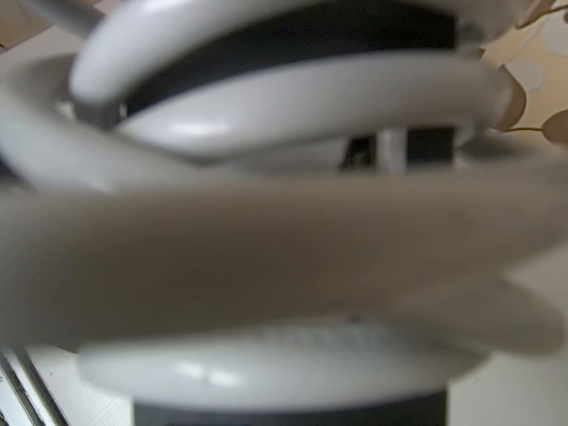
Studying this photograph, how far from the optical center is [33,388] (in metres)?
0.400

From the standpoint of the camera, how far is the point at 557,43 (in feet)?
1.451

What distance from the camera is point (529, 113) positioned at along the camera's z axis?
0.520m

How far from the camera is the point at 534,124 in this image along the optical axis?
1.725 feet

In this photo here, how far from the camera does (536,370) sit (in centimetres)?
43.7

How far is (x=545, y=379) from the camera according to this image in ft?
1.424

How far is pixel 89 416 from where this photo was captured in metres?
0.389
